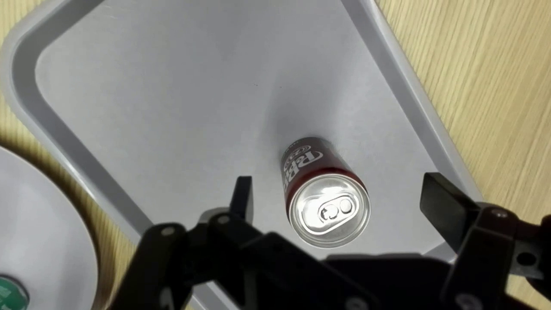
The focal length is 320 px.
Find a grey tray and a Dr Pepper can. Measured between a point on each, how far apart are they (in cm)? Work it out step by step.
Grey tray: at (172, 107), depth ~ 29.0 cm
Dr Pepper can: at (326, 192), depth ~ 20.4 cm
Offset across the image ~ 14.4 cm
Depth offset = 29.0 - 20.4 = 8.6 cm
Total distance = sqrt(offset across the image**2 + depth offset**2) = sqrt(14.4**2 + 8.6**2) = 16.8 cm
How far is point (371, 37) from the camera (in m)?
0.273
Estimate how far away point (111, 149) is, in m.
0.296
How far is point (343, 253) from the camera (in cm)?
33.8
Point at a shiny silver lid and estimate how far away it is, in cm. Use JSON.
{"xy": [329, 211], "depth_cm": 20.6}
